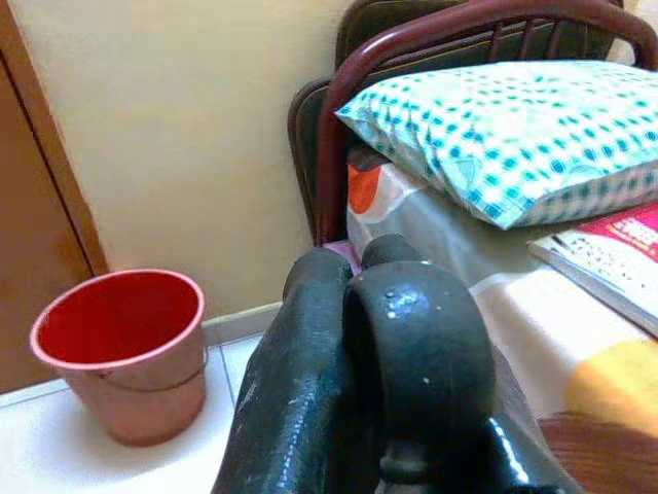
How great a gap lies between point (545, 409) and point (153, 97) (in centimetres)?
73.4

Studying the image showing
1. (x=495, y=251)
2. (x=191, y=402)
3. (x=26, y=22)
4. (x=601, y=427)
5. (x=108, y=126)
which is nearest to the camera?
(x=601, y=427)

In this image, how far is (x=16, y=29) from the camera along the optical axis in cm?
61.3

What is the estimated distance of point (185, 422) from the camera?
0.876 metres

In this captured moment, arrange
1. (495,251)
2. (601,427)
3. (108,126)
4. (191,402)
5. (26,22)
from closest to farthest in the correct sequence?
(601,427), (495,251), (26,22), (108,126), (191,402)

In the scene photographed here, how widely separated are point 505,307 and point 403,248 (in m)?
0.399

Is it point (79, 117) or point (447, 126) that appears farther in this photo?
point (79, 117)

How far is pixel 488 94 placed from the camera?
0.556 m

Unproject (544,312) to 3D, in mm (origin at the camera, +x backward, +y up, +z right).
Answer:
(-409, -71, 208)

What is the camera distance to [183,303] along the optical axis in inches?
34.32

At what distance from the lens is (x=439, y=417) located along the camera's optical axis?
0.064 meters

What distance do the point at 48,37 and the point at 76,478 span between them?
2.610 feet

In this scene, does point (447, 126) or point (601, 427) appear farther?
point (447, 126)

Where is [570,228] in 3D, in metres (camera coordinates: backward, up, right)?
(-0.486, 0.013, 0.277)

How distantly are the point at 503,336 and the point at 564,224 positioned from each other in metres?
0.158

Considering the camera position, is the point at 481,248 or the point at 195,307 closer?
the point at 481,248

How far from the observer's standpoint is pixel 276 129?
833 mm

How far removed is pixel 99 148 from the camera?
0.743m

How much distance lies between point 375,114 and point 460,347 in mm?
619

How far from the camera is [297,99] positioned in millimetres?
782

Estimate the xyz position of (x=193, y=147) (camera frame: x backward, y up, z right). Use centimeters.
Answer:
(-79.8, 17.6, -26.2)

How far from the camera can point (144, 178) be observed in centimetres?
79.9

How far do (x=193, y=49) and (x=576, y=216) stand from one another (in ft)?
2.080
